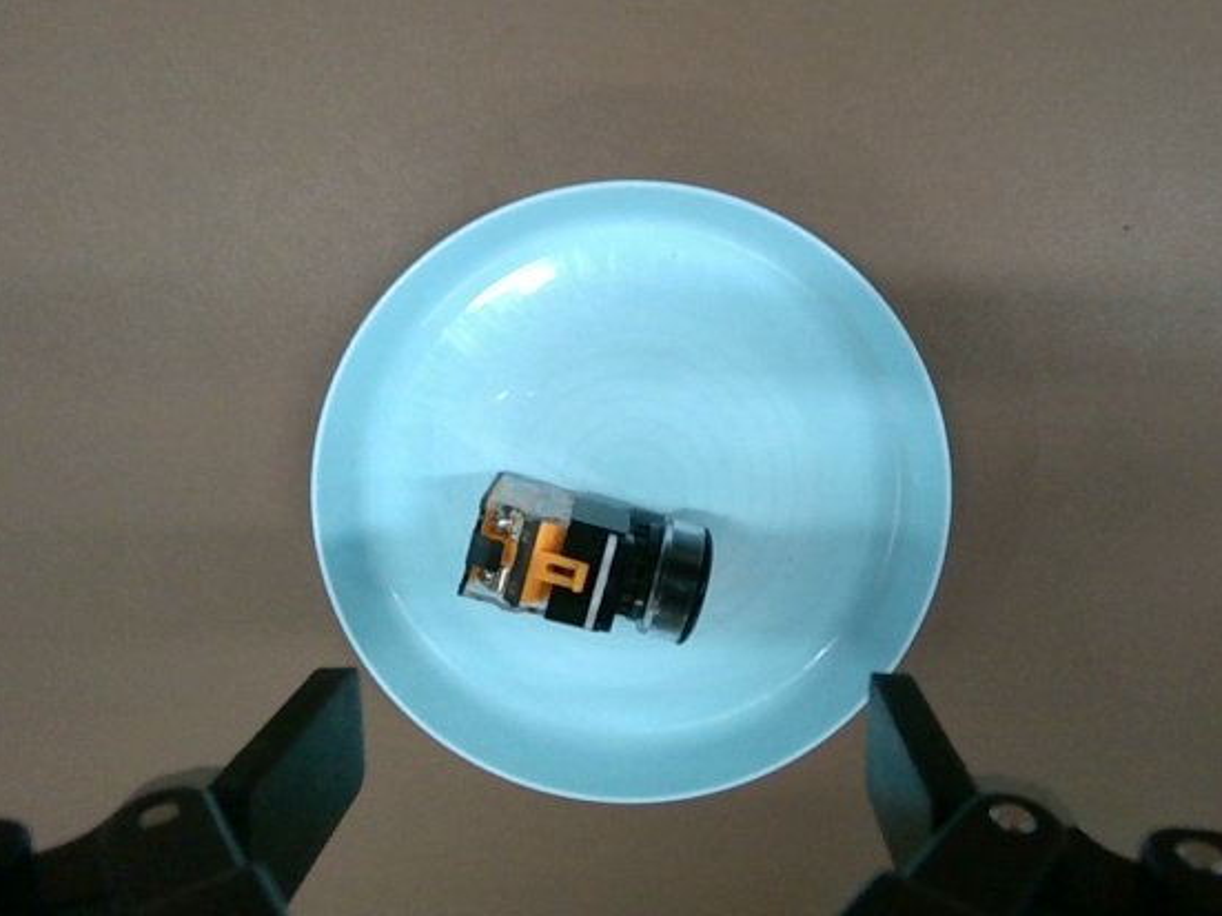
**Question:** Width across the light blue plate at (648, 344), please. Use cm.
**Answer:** About 19 cm across.

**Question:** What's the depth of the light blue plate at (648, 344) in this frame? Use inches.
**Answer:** Maybe 10 in.

